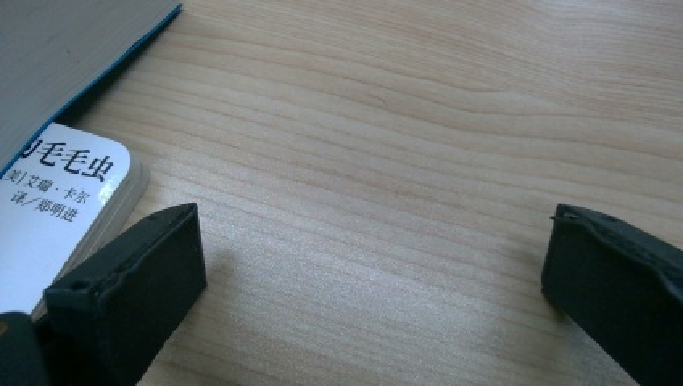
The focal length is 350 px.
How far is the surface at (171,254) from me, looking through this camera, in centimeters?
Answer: about 7.1 centimeters
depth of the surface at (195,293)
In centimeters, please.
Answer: about 8.7 centimeters
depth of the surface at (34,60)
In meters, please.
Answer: about 0.097 meters
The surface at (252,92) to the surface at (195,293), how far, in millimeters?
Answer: about 73 millimeters
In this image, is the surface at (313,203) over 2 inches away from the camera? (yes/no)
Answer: yes
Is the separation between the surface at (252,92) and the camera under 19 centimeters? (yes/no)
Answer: yes
